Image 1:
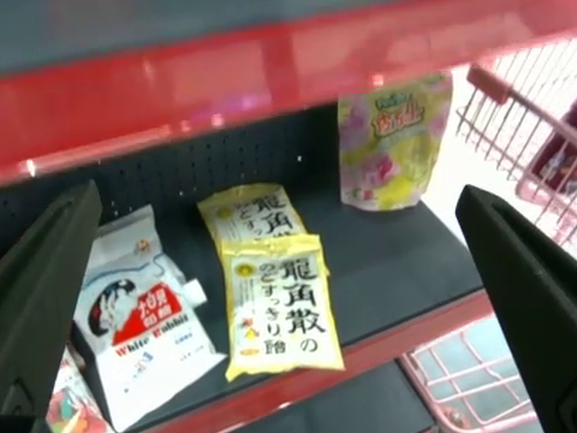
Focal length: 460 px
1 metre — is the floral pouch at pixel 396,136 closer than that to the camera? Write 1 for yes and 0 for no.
1
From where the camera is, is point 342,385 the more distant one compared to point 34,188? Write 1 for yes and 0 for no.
1
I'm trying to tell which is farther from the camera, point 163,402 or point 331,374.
point 331,374
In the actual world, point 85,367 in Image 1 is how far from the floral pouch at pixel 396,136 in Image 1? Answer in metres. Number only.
0.486
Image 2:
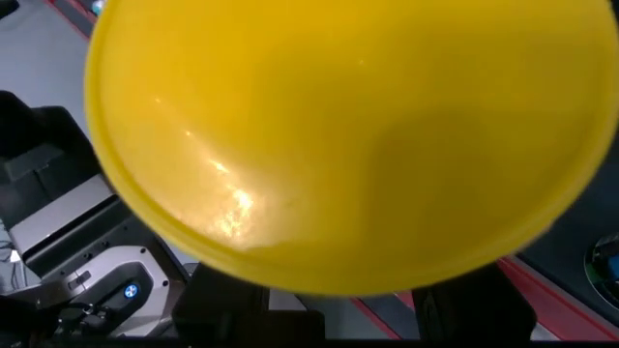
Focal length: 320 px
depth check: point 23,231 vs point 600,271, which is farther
point 23,231
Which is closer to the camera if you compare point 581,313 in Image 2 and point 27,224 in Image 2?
point 581,313 in Image 2
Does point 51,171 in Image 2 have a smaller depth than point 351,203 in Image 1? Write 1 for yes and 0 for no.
1
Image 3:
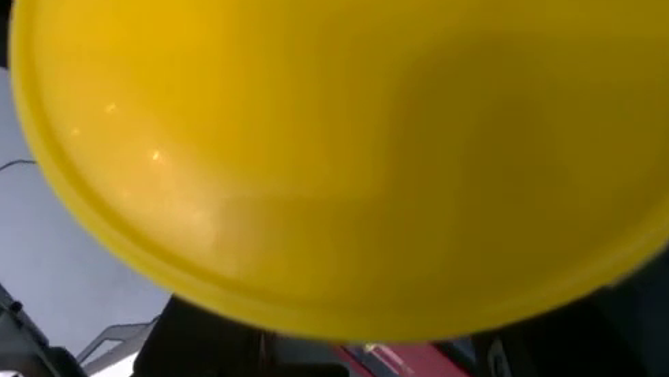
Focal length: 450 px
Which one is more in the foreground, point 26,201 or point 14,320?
point 14,320
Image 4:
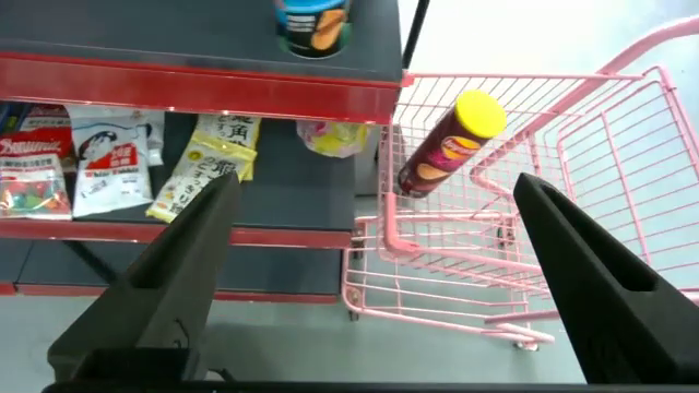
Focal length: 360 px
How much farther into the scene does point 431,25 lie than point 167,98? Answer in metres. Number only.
1.401
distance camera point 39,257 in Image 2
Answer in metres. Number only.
0.430
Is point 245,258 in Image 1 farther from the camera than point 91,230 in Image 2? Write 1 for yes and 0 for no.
1
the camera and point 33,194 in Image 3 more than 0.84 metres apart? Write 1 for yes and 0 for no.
1
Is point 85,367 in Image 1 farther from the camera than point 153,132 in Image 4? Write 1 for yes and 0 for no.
0
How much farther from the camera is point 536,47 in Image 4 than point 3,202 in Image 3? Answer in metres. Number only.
0.324
